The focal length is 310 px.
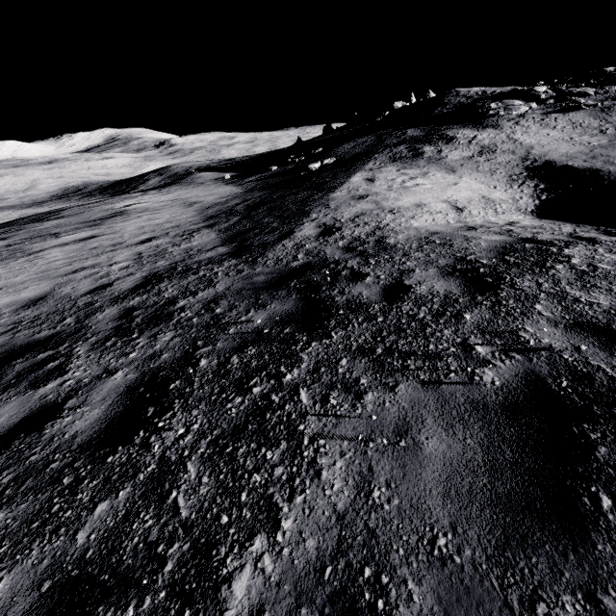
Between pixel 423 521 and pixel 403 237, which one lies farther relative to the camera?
pixel 403 237

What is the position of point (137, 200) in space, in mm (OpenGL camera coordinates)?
(-10478, 6582, -18891)

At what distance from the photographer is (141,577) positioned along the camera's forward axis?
61.7 inches

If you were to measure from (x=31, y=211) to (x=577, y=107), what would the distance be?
246 feet

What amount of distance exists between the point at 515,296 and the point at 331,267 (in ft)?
9.12

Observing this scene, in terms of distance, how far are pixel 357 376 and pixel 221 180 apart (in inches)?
1111

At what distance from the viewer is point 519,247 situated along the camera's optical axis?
4.84 m

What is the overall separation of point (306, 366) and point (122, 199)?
22.2m

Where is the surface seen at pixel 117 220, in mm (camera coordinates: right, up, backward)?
(-8154, 3736, -13211)

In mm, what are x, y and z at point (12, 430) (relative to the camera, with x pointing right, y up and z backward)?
(-2680, -1111, -2789)

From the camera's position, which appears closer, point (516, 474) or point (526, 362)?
point (516, 474)

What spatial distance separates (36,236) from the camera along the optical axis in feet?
38.0

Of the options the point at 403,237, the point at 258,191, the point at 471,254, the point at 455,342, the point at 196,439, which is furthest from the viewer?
the point at 258,191

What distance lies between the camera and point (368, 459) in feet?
6.39

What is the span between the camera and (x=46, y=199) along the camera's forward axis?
252 ft

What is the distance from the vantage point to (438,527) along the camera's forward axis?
155cm

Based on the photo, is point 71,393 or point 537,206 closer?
point 71,393

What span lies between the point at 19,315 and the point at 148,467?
17.5 ft

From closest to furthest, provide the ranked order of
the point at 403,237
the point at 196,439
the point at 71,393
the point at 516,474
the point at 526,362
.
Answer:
the point at 516,474
the point at 196,439
the point at 526,362
the point at 71,393
the point at 403,237

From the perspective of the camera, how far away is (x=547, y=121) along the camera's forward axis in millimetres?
18938

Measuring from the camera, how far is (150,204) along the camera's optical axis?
16.9 meters

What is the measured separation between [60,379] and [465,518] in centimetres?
404

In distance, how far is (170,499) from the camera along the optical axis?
6.34 ft
